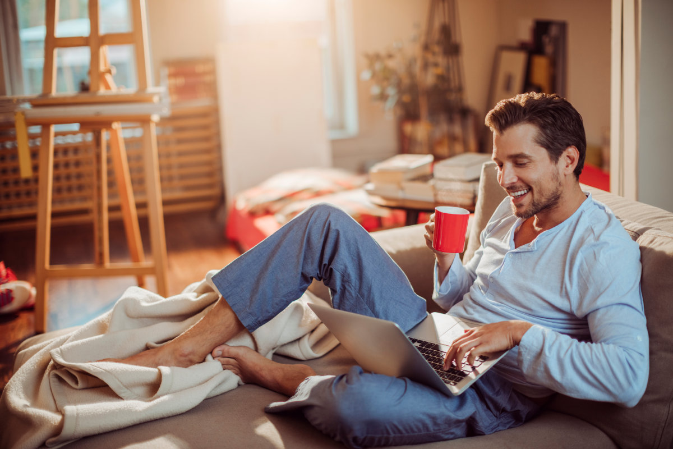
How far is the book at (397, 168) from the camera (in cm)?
251.0
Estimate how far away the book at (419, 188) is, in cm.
239.6
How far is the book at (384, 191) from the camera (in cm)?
250.2
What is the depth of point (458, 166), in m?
2.26
